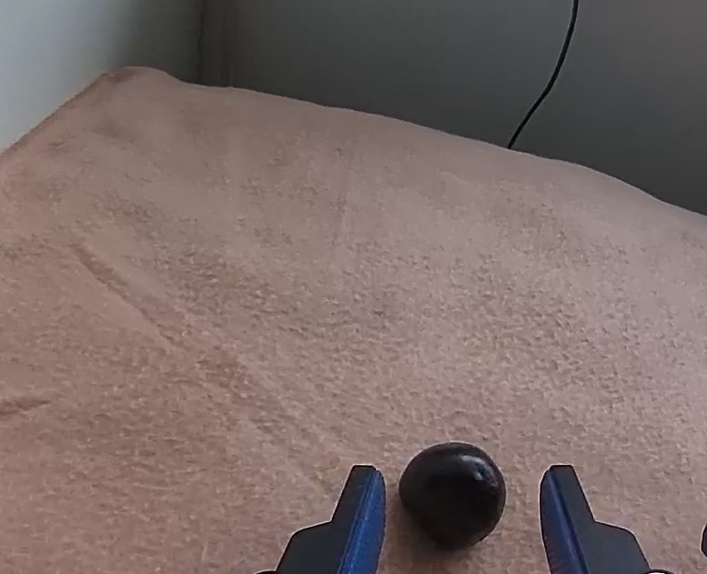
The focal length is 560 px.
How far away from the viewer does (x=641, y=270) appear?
22.6 centimetres

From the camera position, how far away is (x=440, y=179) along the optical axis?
0.821 feet

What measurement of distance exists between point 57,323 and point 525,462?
0.502 feet

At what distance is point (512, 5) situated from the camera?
346 mm

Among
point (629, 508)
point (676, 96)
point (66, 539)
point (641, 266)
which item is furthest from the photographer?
point (676, 96)

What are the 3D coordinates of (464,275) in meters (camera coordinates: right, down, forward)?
(0.041, -0.005, 0.206)

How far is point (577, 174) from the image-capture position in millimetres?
276

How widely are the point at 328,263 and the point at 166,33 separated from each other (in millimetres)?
258

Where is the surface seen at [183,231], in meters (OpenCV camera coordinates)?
(-0.064, -0.021, 0.201)

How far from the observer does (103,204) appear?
8.10 inches

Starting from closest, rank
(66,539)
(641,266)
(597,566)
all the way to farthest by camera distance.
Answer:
(597,566), (66,539), (641,266)

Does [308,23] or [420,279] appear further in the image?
[308,23]

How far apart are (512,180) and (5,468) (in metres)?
0.239

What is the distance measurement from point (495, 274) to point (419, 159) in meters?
0.078

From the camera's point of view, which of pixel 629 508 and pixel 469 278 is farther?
pixel 469 278

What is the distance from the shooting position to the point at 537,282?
210 mm

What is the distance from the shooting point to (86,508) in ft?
0.411

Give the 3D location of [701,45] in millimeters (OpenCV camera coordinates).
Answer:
(247, -190, 330)

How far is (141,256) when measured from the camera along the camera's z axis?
0.190 metres

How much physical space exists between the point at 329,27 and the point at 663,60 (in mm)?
248

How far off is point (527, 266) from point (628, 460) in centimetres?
8.8

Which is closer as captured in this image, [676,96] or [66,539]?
[66,539]

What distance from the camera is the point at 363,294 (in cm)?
19.1
